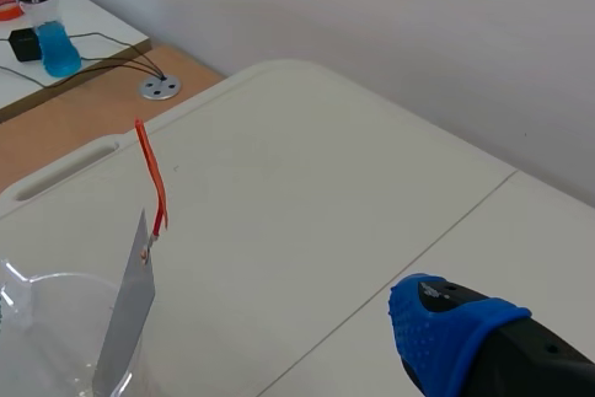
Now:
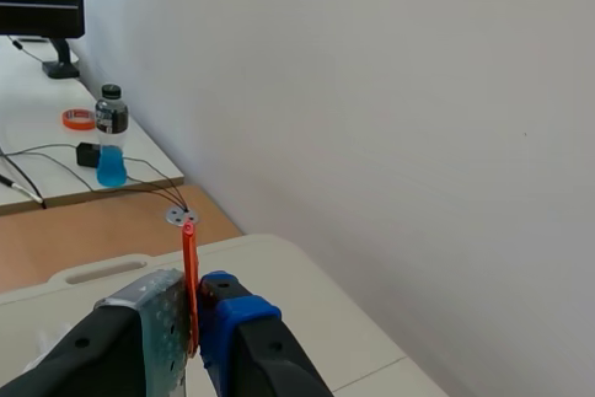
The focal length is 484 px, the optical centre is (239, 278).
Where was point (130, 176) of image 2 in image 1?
[85, 56]
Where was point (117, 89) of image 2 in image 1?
out of view
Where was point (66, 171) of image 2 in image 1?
[8, 73]
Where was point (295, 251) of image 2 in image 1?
[317, 70]
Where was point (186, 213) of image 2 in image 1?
[164, 81]
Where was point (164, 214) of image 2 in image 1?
[137, 90]
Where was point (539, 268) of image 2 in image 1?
out of view
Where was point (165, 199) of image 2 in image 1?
[135, 71]
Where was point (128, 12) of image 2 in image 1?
out of view
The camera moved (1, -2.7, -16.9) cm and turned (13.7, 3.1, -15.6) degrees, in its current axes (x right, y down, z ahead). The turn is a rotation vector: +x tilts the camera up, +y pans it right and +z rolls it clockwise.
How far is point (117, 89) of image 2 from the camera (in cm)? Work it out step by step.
Match in image 1: out of view, so can't triangulate
Estimated depth ≈ 101.4 cm
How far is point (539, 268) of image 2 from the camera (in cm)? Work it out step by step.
Match in image 1: out of view, so can't triangulate
Estimated depth ≈ 57.9 cm
